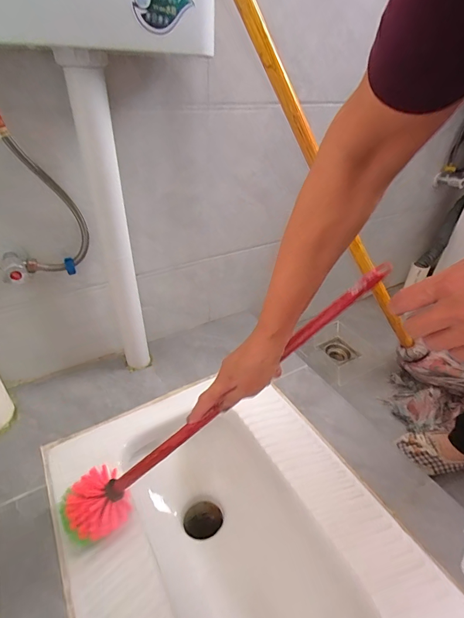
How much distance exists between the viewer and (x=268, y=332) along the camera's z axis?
0.380 m

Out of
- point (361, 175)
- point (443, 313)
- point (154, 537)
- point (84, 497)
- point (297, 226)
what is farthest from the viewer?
point (154, 537)

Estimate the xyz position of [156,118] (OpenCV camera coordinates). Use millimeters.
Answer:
(-127, -319, 571)

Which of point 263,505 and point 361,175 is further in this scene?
point 263,505

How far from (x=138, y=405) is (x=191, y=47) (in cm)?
59.1

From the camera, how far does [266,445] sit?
0.599 metres

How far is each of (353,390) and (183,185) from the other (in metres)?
0.631

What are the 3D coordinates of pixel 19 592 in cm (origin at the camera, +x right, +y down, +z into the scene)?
(-26.1, 34.8, 41.8)

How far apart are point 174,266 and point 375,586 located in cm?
62.7

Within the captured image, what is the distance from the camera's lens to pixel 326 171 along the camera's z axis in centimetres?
31.0

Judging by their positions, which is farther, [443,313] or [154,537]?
[154,537]

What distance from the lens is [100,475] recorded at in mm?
484

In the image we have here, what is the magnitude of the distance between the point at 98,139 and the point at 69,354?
42.5 centimetres

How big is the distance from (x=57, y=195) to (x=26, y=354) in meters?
0.320

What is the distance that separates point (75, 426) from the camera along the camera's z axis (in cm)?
60.8

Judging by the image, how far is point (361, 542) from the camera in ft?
1.560

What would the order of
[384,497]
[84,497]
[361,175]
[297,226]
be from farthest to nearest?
1. [384,497]
2. [84,497]
3. [297,226]
4. [361,175]

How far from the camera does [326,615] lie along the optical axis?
1.700 ft

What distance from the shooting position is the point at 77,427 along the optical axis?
0.608 metres

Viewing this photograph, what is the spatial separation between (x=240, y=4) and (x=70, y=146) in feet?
1.061

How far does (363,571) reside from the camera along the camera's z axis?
1.474 feet

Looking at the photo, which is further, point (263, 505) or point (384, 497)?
point (263, 505)

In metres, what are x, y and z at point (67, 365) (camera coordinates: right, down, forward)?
(-0.349, 0.120, 0.723)
